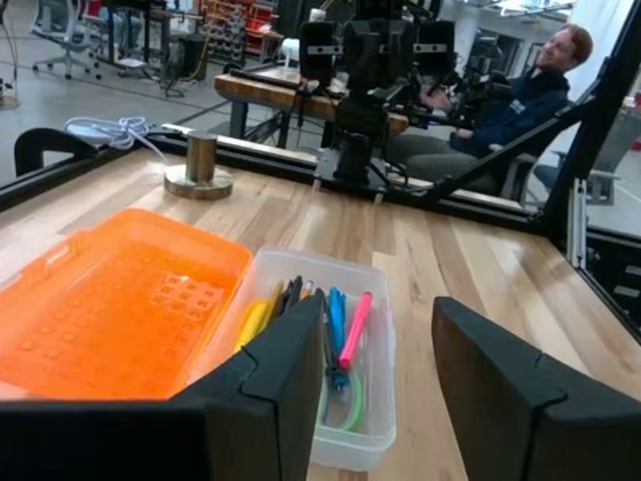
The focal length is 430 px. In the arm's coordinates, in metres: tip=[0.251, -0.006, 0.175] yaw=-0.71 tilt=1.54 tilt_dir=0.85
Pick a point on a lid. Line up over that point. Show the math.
Lid: at (102, 314)
Where the gripper would land: below the image
Gap right in the image ≈ -0.176 m
Gap up in the image ≈ 0.202 m
Image right, in the arm's axes = (cos(yaw), sin(yaw)) = (cos(-0.71), sin(-0.71)) = (0.758, -0.652)
Image up, in the arm's axes = (-sin(yaw), cos(yaw)) = (0.652, 0.758)
Move = gap right * image right + gap up * image up = -0.176 * (0.758, -0.652) + 0.202 * (0.652, 0.758) = (-0.002, 0.268) m
New position = tip + move = (0.251, -0.006) + (-0.002, 0.268) = (0.249, 0.262) m
Distance to move = sqrt((-0.002)^2 + 0.268^2) = 0.268 m
Lined up before the move (within 0.02 m)? 0.268 >= 0.02, so no
